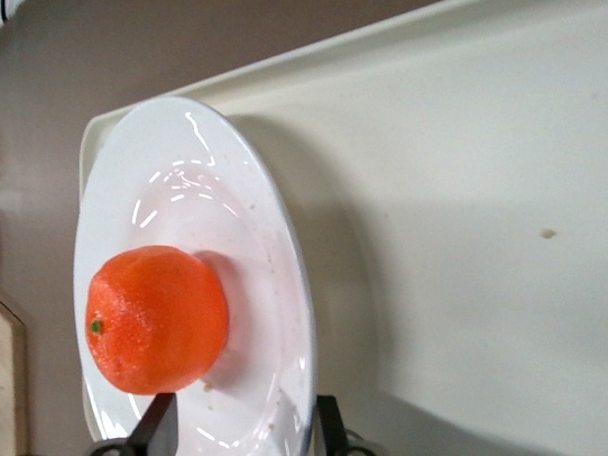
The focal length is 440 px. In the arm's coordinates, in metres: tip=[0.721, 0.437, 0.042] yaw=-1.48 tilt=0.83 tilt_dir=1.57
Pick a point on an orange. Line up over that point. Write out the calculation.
Orange: pixel (156, 311)
Where the gripper would land: (278, 406)
Gap right in the picture ≈ -0.037 m
Gap up in the picture ≈ 0.038 m
Picture right, in the arm's axes = (cos(yaw), sin(yaw)) = (cos(-1.48), sin(-1.48)) = (0.091, -0.996)
Picture up, in the arm's axes = (-sin(yaw), cos(yaw)) = (0.996, 0.091)
Move = gap right * picture right + gap up * picture up = -0.037 * (0.091, -0.996) + 0.038 * (0.996, 0.091) = (0.034, 0.040) m
Goal = tip + move = (0.721, 0.437) + (0.034, 0.040) = (0.755, 0.477) m
Distance to move = sqrt(0.034^2 + 0.040^2) = 0.052 m
Lined up to begin with (within 0.02 m)? 0.052 >= 0.02, so no
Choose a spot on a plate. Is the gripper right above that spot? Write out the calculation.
Plate: pixel (176, 180)
Where the gripper would land: (278, 406)
Gap right in the picture ≈ -0.072 m
Gap up in the picture ≈ 0.099 m
Picture right, in the arm's axes = (cos(yaw), sin(yaw)) = (cos(-1.48), sin(-1.48)) = (0.091, -0.996)
Picture up, in the arm's axes = (-sin(yaw), cos(yaw)) = (0.996, 0.091)
Move = gap right * picture right + gap up * picture up = -0.072 * (0.091, -0.996) + 0.099 * (0.996, 0.091) = (0.092, 0.081) m
Goal = tip + move = (0.721, 0.437) + (0.092, 0.081) = (0.813, 0.518) m
Distance to move = sqrt(0.092^2 + 0.081^2) = 0.123 m
Lined up (within 0.02 m)? 0.123 >= 0.02, so no
